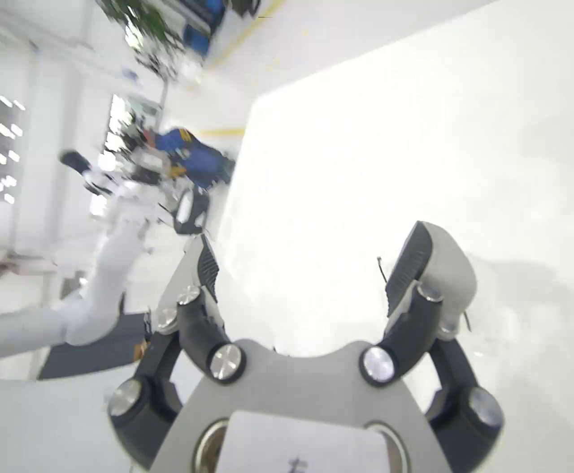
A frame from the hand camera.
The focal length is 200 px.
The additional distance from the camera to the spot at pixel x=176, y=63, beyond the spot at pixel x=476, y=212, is 14.8 ft.
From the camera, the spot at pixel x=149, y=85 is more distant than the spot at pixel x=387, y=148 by 16.2 ft.
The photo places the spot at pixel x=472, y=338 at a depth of 0.7 ft.
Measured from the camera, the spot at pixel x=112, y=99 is 16.1 ft away.
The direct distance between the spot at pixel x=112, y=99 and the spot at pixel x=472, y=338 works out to 24.6 ft.
